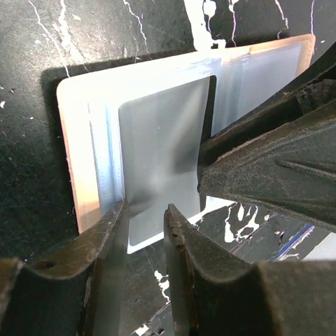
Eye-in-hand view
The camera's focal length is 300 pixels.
- How much farther forward along the tool axis is the grey card located at (162,168) than the fingertips? (in inches) Use a full sentence.
- The approach-axis offset between the TCP and the grey card located at (162,168) is 0.7 inches.
